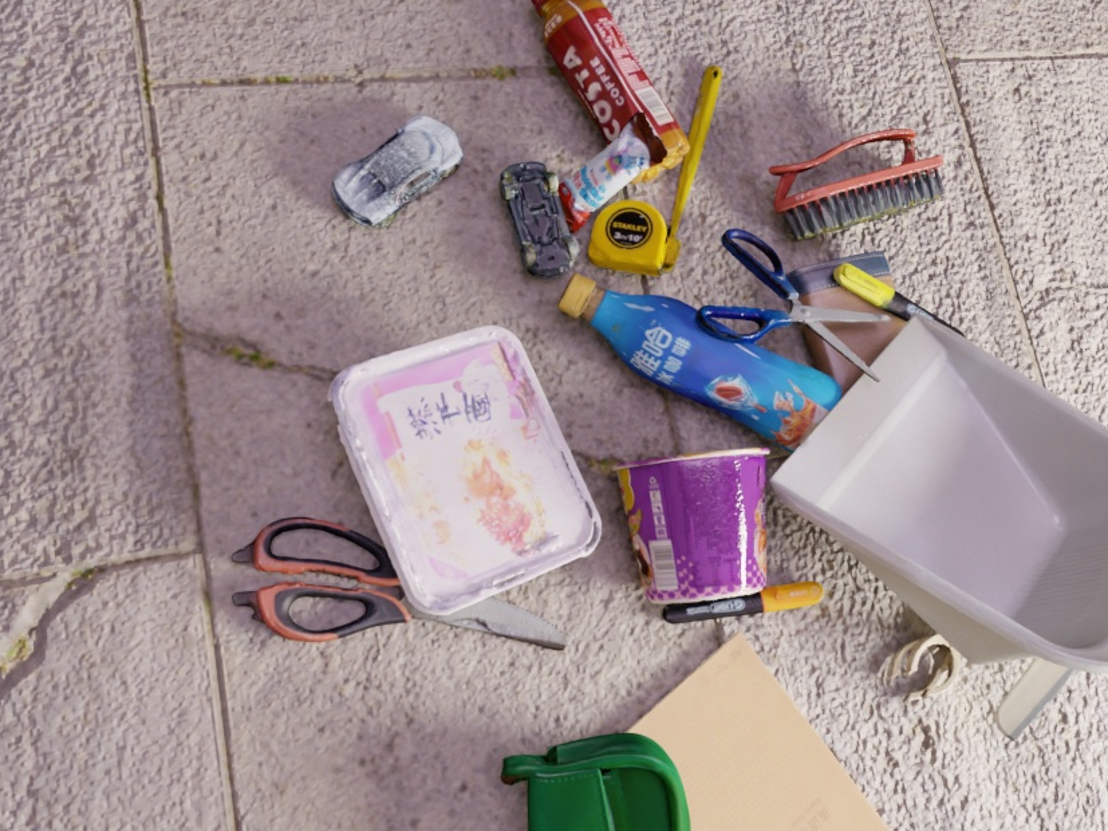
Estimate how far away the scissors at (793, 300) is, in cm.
92.2
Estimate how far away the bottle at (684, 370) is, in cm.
90.8
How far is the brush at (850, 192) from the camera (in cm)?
100.1
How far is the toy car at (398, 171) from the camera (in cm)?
89.4
